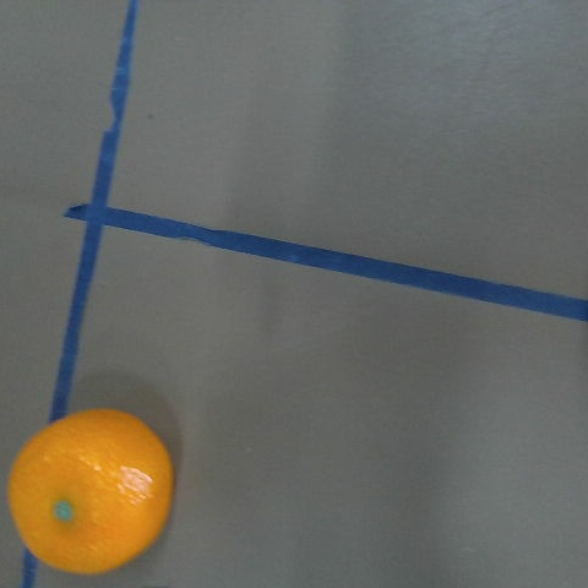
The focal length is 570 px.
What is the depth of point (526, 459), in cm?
27.1
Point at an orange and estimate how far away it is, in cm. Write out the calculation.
Pixel: (90, 493)
Endpoints: (61, 420), (125, 562)
Size in the image = sqrt((125 - 61)^2 + (562 - 420)^2) = 156 px
True size: about 7.3 cm
Distance = focal length * true size / size in the image = 570 * 7.3 / 156 = 26.7 cm
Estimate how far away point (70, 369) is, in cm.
31.4
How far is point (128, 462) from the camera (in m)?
0.264
